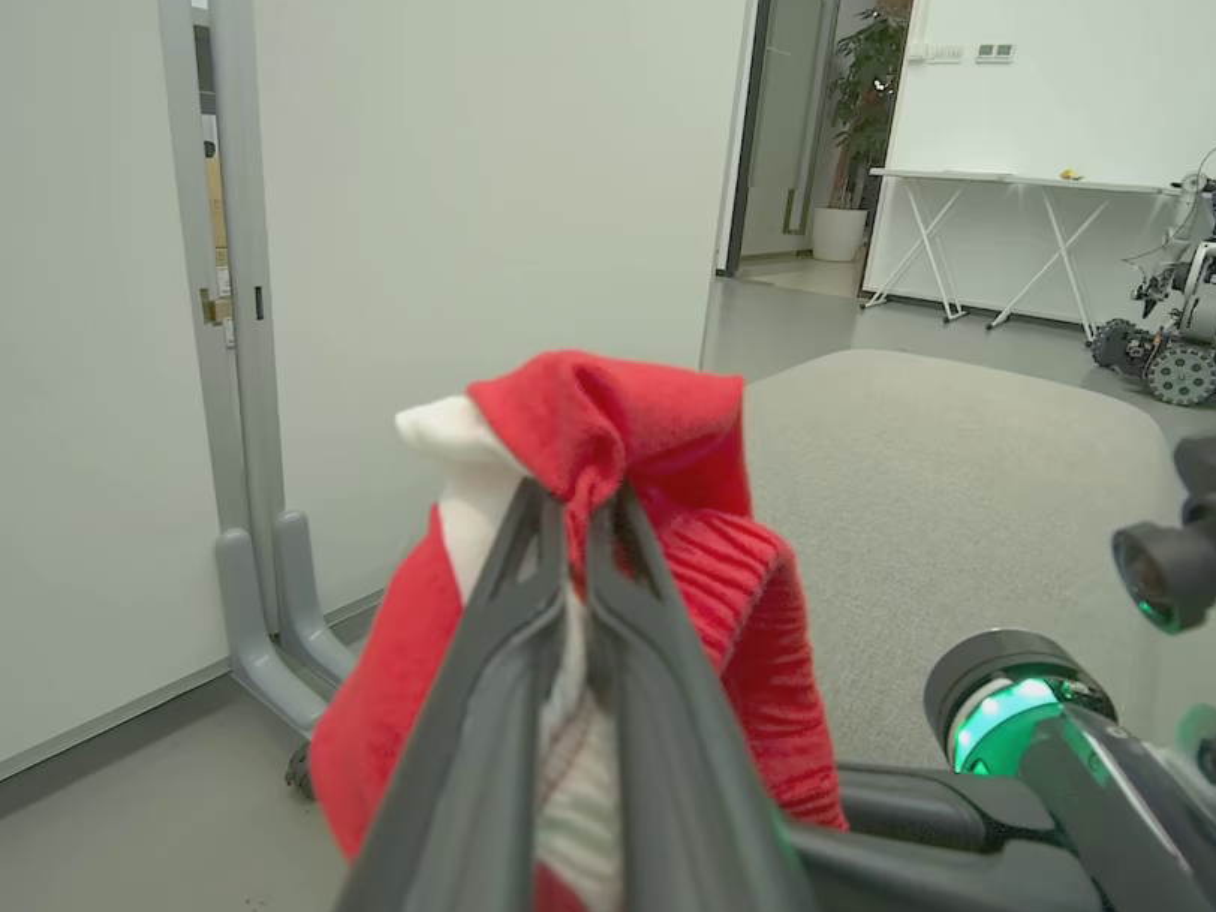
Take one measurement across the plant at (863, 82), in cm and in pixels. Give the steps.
Actual span: about 118.8 cm
Opposite edges: (842, 207), (877, 8)
Span in the image = sqrt((877 - 842)^2 + (207 - 8)^2) = 202 px
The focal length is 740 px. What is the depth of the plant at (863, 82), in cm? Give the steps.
Distance from the camera = focal length * actual span / span in the image = 740 * 118.8 / 202 = 435.2 cm
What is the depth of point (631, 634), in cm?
7.5
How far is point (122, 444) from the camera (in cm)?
68.8
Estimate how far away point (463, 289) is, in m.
0.96
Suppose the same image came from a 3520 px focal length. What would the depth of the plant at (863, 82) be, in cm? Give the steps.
Distance from the camera = focal length * actual span / span in the image = 3520 * 118.8 / 202 = 2070.2 cm
